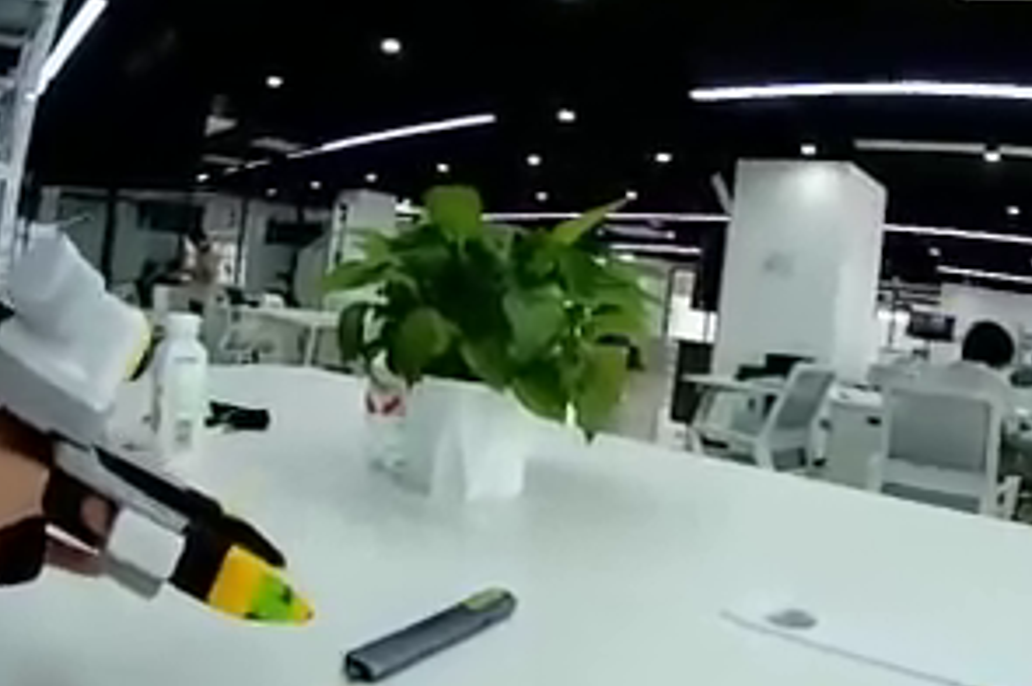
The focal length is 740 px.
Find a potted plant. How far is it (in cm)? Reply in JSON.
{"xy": [491, 320], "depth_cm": 68.3}
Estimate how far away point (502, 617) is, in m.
0.472
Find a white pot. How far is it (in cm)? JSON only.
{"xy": [463, 425], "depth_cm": 74.1}
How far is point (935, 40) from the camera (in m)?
3.331
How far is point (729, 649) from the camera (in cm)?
47.1
